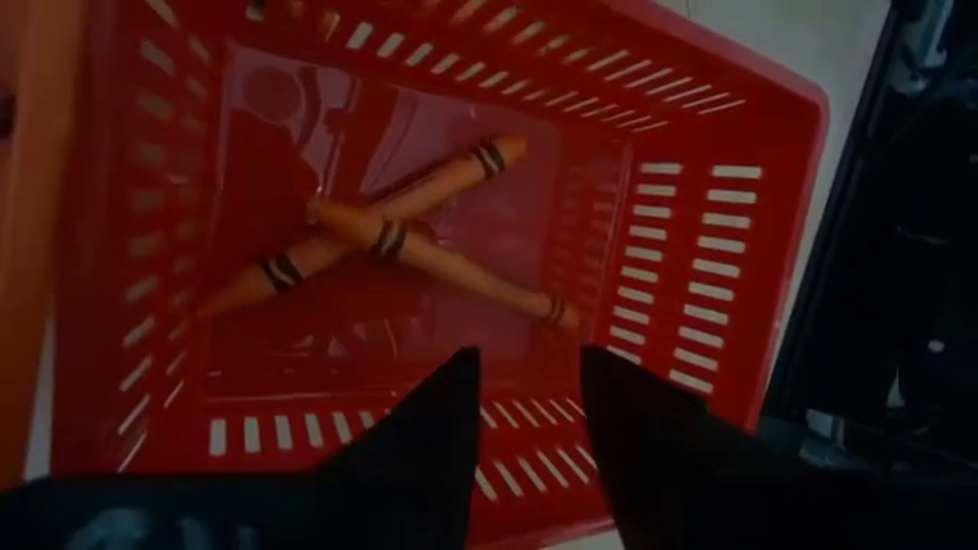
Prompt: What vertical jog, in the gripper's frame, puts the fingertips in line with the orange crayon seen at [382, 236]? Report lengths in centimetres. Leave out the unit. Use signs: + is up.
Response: 2.3

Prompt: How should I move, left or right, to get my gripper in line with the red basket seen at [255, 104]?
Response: left

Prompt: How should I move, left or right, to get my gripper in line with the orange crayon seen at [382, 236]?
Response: left

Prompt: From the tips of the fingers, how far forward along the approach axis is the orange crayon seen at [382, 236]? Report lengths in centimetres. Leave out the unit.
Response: 2.6

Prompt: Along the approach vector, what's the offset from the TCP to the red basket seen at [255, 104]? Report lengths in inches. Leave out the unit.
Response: 1.0

